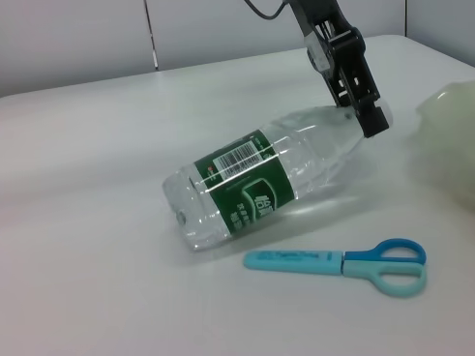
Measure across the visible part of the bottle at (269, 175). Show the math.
Physical size ≈ 5.8 cm
Edges: (248, 134), (284, 203)
Size in the image = √((284 − 248)² + (203 − 134)²) = 78 px
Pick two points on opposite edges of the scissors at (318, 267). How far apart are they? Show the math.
Physical size ≈ 12.1 cm
Edges: (247, 267), (425, 267)
Size in the image = 425 − 247 = 178 px
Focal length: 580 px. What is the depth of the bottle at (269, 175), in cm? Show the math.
Distance from the camera = focal length × physical size / size in the image = 580 × 5.8 / 78 = 43.1 cm
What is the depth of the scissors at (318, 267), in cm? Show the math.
Distance from the camera = focal length × physical size / size in the image = 580 × 12.1 / 178 = 39.4 cm
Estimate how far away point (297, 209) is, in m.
0.476
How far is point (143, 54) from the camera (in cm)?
84.4
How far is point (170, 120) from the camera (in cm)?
66.7
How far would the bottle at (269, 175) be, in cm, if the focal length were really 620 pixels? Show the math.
Distance from the camera = focal length × physical size / size in the image = 620 × 5.8 / 78 = 46.1 cm
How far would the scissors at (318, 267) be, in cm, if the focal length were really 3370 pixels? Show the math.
Distance from the camera = focal length × physical size / size in the image = 3370 × 12.1 / 178 = 229.1 cm
